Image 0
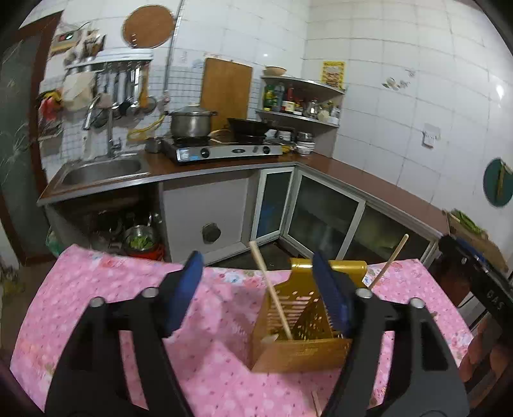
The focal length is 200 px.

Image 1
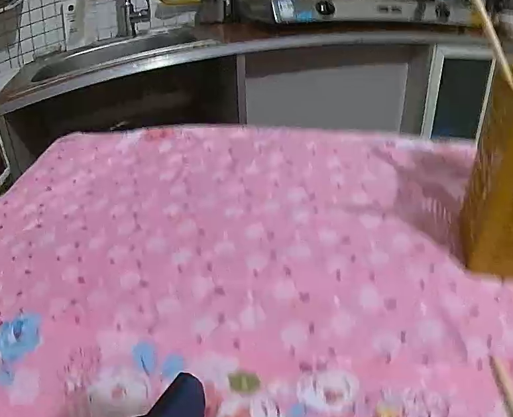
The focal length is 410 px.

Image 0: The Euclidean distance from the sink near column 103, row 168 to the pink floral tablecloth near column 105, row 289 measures 81.4 cm.
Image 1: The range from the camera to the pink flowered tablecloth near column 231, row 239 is 29.2 cm.
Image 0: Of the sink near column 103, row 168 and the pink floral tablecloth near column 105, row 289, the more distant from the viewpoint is the sink.
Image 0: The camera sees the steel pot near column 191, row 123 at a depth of 95.6 cm.
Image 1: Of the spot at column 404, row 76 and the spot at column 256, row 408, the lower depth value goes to the spot at column 256, row 408.
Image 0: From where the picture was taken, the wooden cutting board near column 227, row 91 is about 134.2 cm away.
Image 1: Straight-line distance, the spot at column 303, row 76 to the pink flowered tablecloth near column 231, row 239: 86.6 cm.
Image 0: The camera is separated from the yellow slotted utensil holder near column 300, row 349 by 16.4 cm.
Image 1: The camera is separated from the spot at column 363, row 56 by 109.3 cm.
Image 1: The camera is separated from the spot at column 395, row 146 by 39.8 cm.
